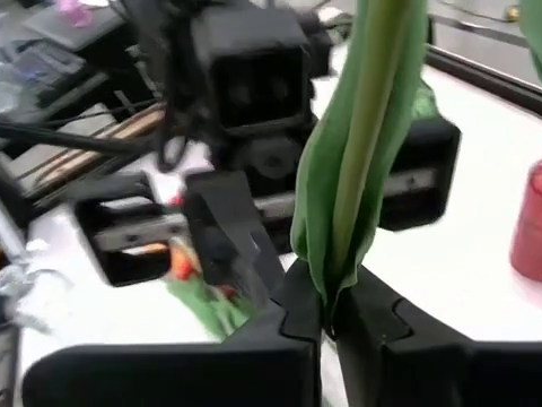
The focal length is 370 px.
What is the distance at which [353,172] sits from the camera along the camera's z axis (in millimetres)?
74

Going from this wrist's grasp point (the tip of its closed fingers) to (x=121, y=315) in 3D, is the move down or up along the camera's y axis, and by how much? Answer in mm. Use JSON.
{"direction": "down", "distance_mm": 124}

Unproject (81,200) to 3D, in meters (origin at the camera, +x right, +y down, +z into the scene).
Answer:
(-0.081, -0.001, 0.160)

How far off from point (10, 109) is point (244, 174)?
99.7cm

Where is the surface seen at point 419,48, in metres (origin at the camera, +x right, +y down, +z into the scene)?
(0.028, -0.029, 0.066)

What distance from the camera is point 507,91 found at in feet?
1.554

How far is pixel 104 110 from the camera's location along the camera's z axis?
36.76 inches

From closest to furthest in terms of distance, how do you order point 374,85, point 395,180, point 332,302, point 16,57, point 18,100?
point 374,85, point 332,302, point 395,180, point 18,100, point 16,57

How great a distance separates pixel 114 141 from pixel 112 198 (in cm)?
56.5

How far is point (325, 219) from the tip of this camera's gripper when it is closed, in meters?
0.031

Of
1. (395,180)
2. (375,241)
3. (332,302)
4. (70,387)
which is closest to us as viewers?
(70,387)

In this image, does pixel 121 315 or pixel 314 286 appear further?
pixel 121 315

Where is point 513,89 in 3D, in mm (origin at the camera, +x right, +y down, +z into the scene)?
(324, -152, 467)

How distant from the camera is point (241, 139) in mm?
179

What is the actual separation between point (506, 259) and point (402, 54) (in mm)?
361

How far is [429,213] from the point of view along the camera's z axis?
20.5 cm

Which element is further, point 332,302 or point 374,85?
point 332,302

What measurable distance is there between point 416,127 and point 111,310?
452mm

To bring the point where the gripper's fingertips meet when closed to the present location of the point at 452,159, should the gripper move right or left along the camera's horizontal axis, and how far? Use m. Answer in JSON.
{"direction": "right", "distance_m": 0.081}

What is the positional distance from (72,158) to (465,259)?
759 mm

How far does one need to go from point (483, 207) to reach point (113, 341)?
46.3cm

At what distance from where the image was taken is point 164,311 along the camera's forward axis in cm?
45.4

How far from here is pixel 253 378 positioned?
3.5cm

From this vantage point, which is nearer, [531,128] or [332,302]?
[332,302]

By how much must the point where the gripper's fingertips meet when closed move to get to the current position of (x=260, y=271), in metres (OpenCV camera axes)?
(-0.020, 0.008, 0.034)

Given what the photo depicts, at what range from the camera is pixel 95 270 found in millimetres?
547

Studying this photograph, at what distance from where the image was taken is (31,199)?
69.9 centimetres
